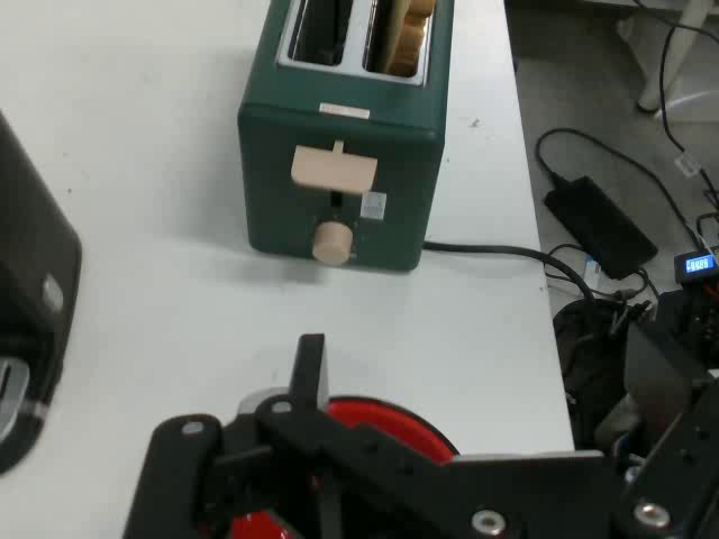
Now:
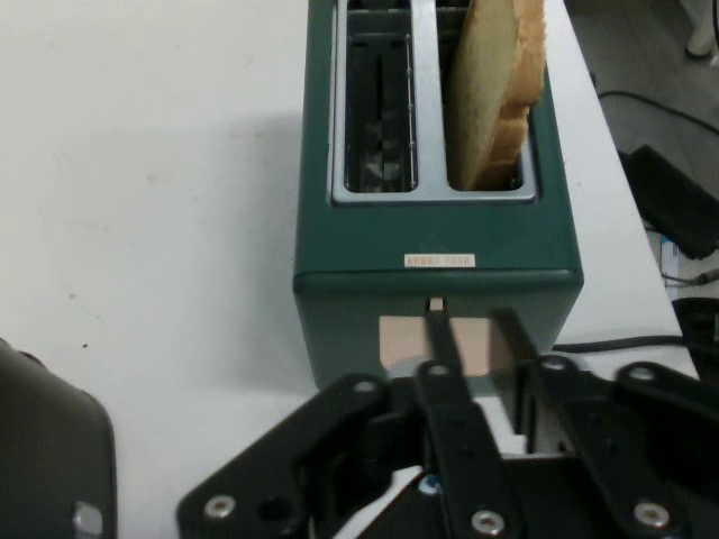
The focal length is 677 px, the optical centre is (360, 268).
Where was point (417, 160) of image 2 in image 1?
[344, 48]
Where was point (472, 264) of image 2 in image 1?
[366, 116]
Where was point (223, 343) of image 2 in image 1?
[180, 205]
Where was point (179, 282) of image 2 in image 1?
[153, 157]
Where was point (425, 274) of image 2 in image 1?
[332, 118]
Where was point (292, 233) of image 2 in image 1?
hidden
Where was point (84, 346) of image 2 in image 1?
[69, 191]
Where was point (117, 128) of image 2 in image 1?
[122, 39]
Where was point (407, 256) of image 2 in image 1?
[322, 104]
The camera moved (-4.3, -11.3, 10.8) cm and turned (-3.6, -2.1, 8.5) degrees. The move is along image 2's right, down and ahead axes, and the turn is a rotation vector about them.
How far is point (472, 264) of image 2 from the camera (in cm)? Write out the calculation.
In image 1: (366, 116)
Lens distortion: small
Without the rotation = (366, 116) rotated by (3.6, 2.1, -8.5) degrees = (365, 70)
Parallax in y = 70 − 264 = -194 px
Pixels from centre = 70 − 268 = -198 px
Depth = (focal length × move down − pixels from centre × move ahead) ÷ parallax = (677 × (-11.3) − (-198) × 10.8) ÷ (-194) = (-7650.1 − (-2138.4)) ÷ (-194) = -5511.7 ÷ (-194) = 28.4 cm
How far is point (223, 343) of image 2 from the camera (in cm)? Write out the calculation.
In image 1: (180, 205)
Lens distortion: small
Without the rotation = (180, 205) rotated by (3.6, 2.1, -8.5) degrees = (195, 188)
Parallax in y = 188 − 343 = -155 px
Pixels from centre = 188 − 268 = -80 px
Depth = (focal length × move down − pixels from centre × move ahead) ÷ parallax = (677 × (-11.3) − (-80) × 10.8) ÷ (-155) = (-7650.1 − (-864)) ÷ (-155) = -6786.1 ÷ (-155) = 43.8 cm
